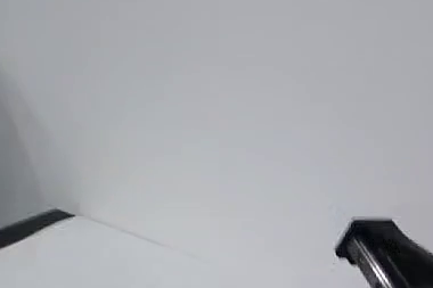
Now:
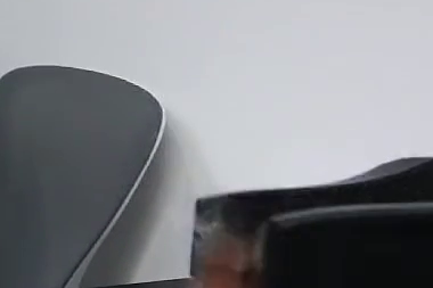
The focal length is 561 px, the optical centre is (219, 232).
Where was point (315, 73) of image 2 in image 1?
out of view
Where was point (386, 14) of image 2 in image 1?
out of view
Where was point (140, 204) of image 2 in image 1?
out of view
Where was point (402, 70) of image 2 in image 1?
out of view
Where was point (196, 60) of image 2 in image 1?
out of view
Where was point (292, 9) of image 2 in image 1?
out of view
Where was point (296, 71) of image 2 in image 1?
out of view
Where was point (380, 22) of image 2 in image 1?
out of view
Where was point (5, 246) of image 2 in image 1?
out of view
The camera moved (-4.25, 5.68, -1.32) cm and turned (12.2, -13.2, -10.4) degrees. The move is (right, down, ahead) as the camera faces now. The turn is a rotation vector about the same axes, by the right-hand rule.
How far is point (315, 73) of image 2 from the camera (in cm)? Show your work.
Match in image 1: out of view, so can't triangulate
Depth ≈ 76.4 cm
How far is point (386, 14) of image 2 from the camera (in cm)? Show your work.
Match in image 1: out of view, so can't triangulate
Depth ≈ 68.9 cm
